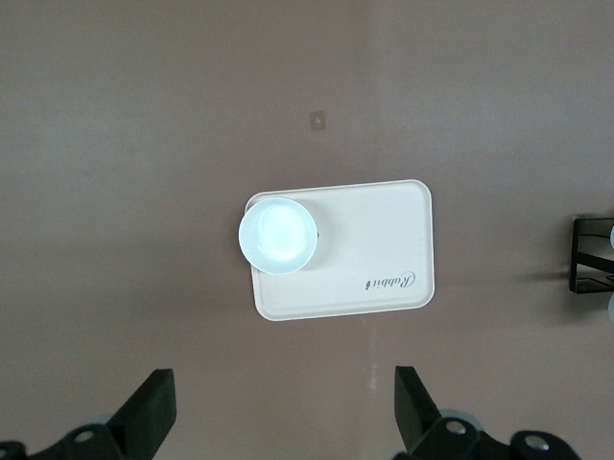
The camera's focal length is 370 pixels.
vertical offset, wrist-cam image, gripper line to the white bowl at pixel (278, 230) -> Up by 0.030 meters
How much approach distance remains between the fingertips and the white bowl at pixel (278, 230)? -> 0.439 meters
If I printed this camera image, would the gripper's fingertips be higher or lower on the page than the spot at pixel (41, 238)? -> Lower
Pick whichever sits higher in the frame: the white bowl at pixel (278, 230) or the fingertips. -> The white bowl at pixel (278, 230)
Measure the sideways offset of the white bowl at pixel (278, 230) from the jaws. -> Left by 0.041 meters
